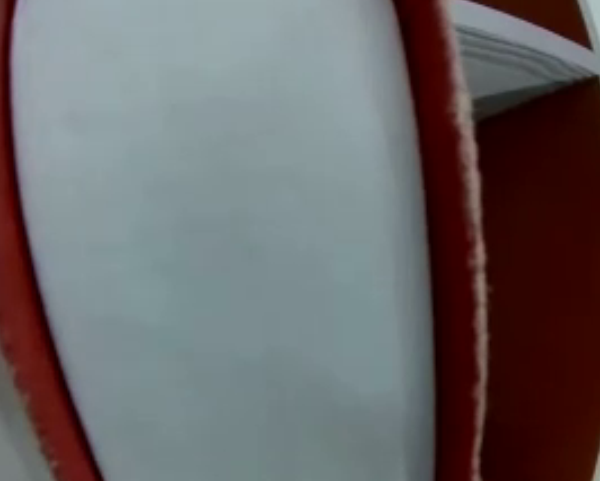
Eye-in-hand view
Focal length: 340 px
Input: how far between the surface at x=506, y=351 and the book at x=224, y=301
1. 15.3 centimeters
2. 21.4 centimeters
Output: 2
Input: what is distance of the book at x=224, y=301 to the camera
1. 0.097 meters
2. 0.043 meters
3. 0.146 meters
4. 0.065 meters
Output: 4
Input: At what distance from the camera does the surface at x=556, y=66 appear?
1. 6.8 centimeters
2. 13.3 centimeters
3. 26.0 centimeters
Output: 2
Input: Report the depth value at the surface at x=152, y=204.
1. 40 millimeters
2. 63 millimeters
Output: 2
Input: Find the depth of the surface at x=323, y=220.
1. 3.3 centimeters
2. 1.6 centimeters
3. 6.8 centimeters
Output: 3
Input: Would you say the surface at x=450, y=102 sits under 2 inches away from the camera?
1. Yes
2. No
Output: 2
